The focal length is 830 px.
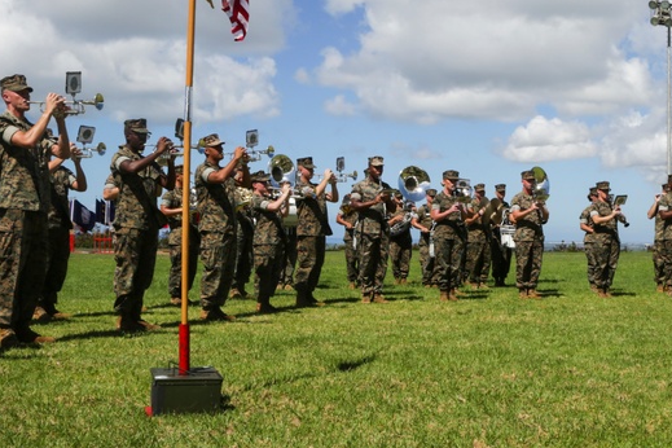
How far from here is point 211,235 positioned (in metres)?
12.3

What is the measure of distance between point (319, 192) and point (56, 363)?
724 centimetres

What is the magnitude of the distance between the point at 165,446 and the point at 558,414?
2.64m

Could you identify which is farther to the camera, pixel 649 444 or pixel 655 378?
pixel 655 378

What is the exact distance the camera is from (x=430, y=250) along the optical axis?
20.7 meters

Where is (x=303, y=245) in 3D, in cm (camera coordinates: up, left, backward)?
(-38, 55, -1498)

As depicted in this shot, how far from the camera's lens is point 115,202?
11.5 metres

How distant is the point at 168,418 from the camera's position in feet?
18.9

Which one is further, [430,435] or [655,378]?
[655,378]

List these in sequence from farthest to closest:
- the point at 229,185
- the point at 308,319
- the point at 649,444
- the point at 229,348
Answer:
1. the point at 229,185
2. the point at 308,319
3. the point at 229,348
4. the point at 649,444

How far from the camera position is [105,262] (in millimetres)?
32268

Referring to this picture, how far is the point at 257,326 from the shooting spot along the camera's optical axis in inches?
442

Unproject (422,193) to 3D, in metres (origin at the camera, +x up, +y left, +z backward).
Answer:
(0.80, -2.32, -22.09)

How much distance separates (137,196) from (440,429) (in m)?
6.61

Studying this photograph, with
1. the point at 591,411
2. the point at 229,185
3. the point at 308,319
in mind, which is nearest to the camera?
the point at 591,411

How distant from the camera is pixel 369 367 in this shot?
774 centimetres

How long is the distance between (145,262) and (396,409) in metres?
5.56

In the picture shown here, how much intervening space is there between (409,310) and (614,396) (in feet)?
24.6

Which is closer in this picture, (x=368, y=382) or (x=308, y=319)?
(x=368, y=382)

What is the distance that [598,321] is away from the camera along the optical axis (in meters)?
11.7

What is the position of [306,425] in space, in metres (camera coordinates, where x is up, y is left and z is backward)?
(-1.33, 0.19, -5.56)

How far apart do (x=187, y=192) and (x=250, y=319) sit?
20.3 feet

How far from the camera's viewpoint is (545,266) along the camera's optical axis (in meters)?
32.3
